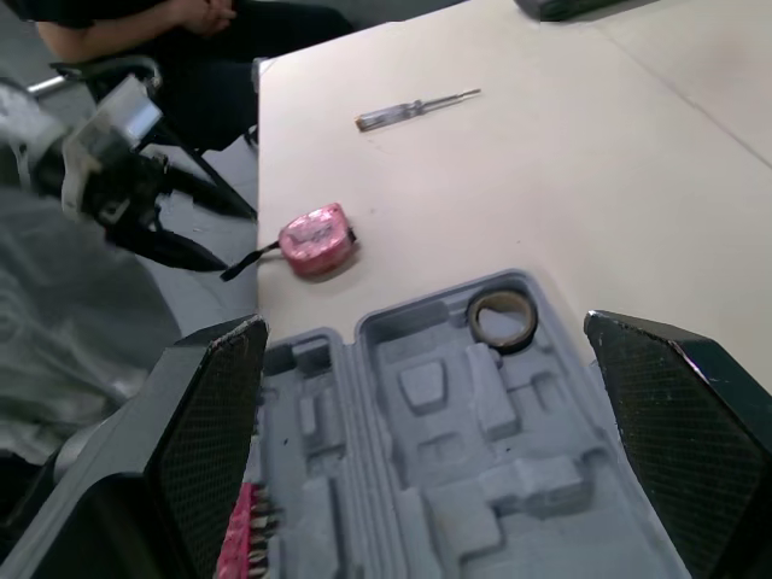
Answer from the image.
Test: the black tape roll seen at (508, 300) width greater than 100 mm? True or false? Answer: False.
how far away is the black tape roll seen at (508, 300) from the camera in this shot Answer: 305 mm.
